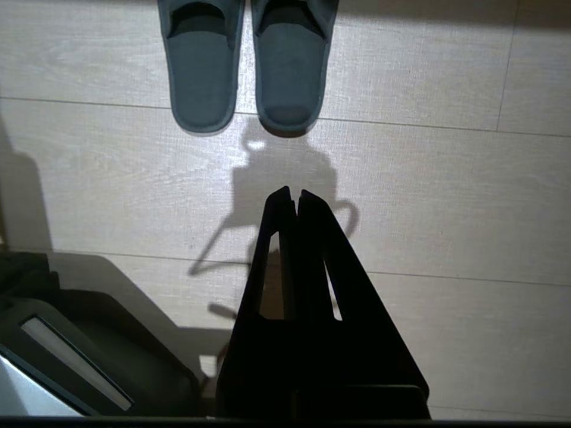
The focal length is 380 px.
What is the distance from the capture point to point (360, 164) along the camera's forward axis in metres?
0.50

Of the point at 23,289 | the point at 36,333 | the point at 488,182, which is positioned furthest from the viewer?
the point at 488,182

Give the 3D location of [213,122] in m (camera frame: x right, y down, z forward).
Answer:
(-0.089, -0.113, 0.470)

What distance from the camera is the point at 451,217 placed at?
1.706 feet

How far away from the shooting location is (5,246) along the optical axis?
1.658 ft

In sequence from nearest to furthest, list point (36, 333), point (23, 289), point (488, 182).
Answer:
point (36, 333)
point (23, 289)
point (488, 182)

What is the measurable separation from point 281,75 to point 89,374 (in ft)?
1.23

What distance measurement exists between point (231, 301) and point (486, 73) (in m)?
0.44

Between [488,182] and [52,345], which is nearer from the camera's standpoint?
[52,345]

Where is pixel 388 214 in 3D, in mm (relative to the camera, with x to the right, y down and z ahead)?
(136, 0, 516)

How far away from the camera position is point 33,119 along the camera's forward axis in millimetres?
477

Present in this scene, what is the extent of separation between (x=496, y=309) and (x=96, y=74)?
2.038ft

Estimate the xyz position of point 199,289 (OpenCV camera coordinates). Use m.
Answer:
(-0.119, 0.104, 0.526)

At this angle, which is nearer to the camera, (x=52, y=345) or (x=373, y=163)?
(x=52, y=345)

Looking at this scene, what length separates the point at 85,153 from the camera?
48.8 centimetres

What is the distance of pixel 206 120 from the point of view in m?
0.47

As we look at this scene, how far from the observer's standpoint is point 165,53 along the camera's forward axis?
470 mm

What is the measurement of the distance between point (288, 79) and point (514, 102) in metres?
0.29

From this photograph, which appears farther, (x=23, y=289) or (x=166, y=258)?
(x=166, y=258)

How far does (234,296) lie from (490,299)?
1.166ft

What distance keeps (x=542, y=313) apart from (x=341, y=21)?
0.48 metres

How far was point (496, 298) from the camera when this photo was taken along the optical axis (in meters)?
0.54

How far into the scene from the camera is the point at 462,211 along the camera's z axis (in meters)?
0.52
